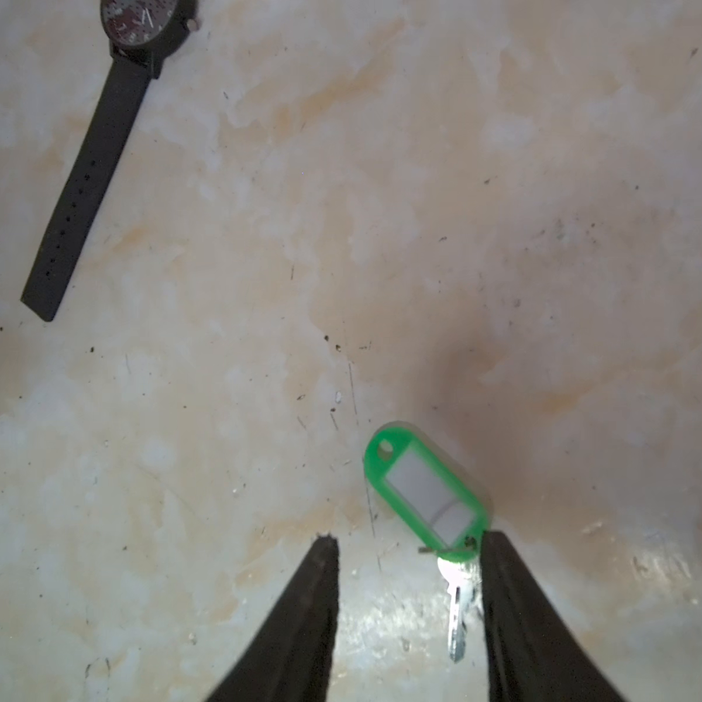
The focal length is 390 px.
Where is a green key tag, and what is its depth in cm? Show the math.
Position in the image: (411, 478)
Edges: (401, 516), (450, 472)
Size in pixels = sqrt((450 - 401)**2 + (516 - 472)**2) = 66 px
Real size ~ 2.2 cm
Depth = focal length * real size / size in pixels = 390 * 2.2 / 66 = 13.0 cm
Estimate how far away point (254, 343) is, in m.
0.15
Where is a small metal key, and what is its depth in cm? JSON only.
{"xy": [462, 574], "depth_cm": 13.0}
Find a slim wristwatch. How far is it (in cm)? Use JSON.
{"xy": [146, 27], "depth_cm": 15.8}
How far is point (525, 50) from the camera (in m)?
0.13
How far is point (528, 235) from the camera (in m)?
0.13
